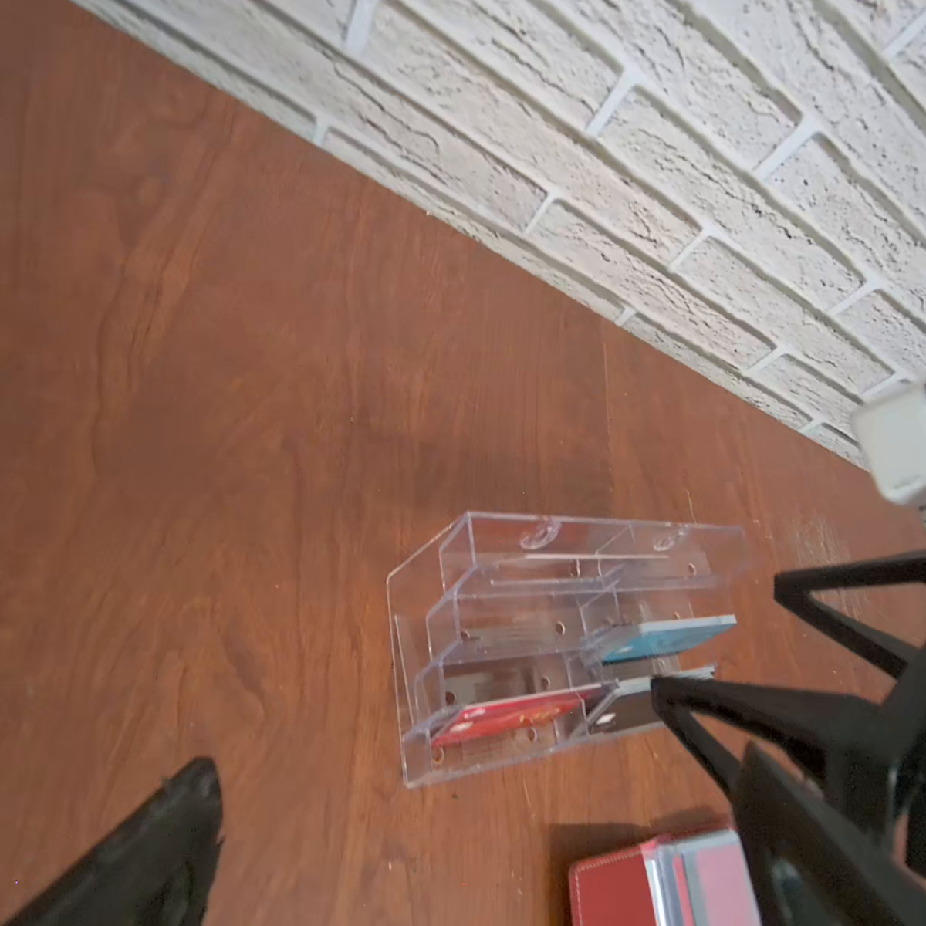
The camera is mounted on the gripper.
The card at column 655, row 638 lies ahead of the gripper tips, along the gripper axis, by 16 centimeters.
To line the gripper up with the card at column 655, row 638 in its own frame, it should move 10 centimeters to the right and 12 centimeters down.
